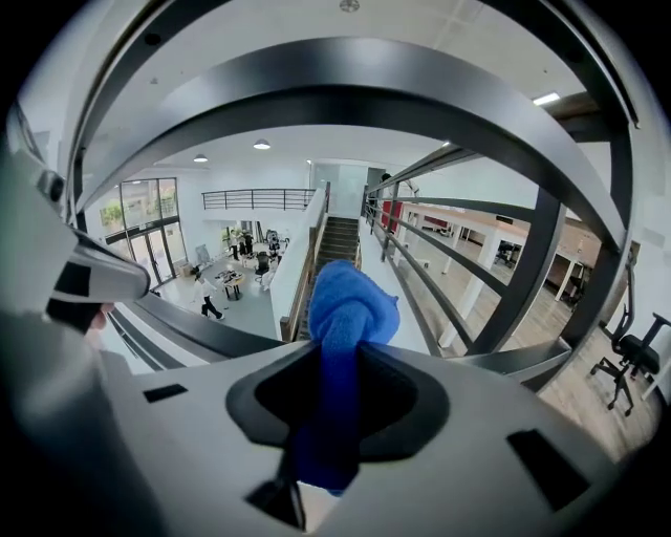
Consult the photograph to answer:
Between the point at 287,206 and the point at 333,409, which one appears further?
the point at 287,206

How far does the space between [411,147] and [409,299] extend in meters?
6.115

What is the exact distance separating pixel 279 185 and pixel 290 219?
1.619 m

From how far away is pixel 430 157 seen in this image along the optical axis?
631mm

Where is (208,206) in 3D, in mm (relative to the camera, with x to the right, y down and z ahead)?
(-6401, -2822, 6288)

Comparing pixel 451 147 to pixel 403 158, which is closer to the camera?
pixel 451 147

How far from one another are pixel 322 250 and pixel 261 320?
2877 mm

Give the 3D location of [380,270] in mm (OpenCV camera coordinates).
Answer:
(432, 72, 1556)

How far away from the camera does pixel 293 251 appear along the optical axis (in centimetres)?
314.8

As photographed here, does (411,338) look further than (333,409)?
Yes

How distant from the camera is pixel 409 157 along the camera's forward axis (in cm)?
477.4

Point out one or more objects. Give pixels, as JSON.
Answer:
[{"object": "blue cloth", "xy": [349, 302]}]

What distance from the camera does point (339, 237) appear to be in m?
5.332

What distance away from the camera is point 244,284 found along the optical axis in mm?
5819

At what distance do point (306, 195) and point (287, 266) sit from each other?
411.8 centimetres

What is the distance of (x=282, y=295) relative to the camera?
9.323 feet

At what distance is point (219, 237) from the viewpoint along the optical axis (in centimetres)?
775.3

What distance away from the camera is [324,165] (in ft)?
22.326
